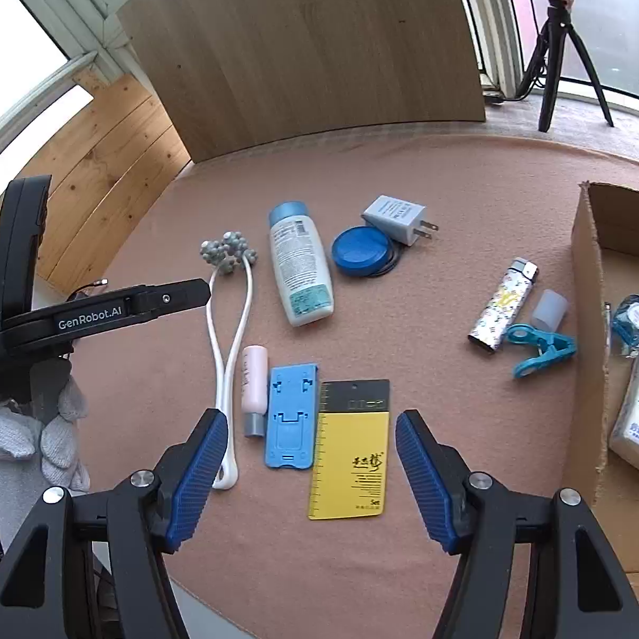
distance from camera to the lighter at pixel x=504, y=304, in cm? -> 19.8cm.
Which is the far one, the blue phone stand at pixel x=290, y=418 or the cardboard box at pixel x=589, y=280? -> The blue phone stand.
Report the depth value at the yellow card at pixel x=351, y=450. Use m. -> 0.203m.
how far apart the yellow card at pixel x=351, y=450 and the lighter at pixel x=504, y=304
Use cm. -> 14.5cm.
